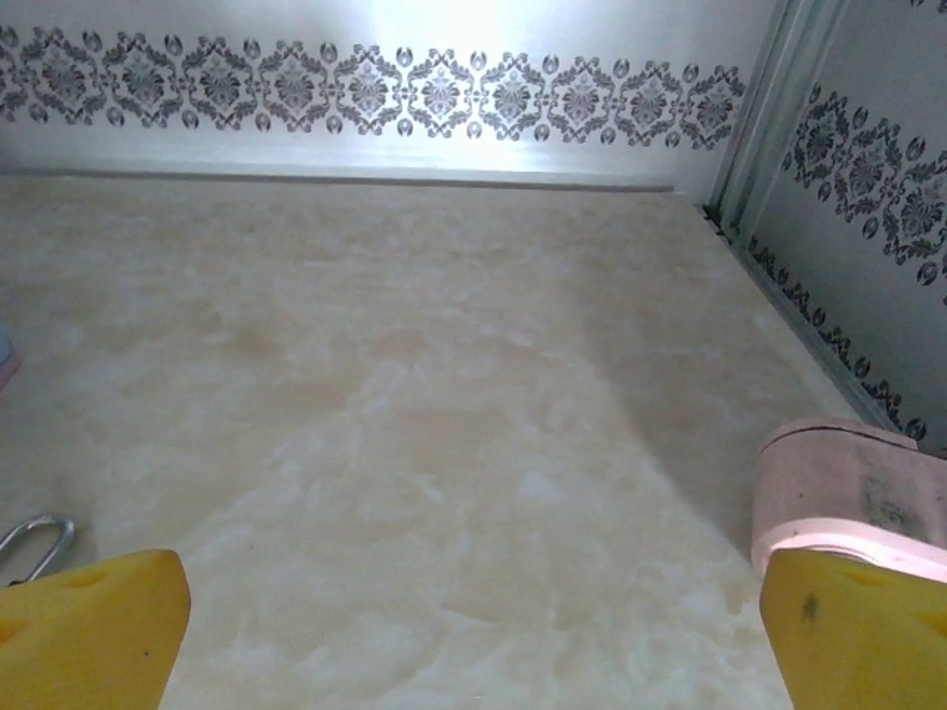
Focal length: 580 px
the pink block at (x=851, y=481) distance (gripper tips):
7 in
